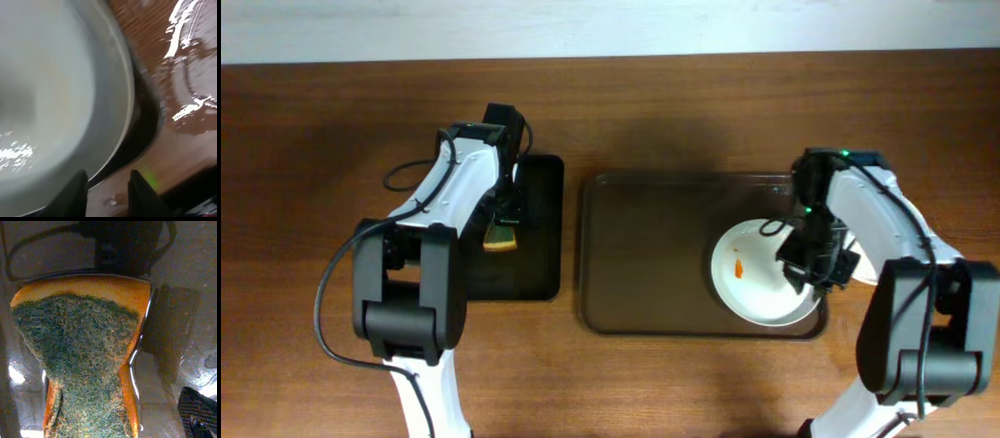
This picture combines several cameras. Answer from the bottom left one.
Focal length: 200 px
vertical offset of the sponge at (77, 353) from the tool axis in the end effector's frame?

24 millimeters up

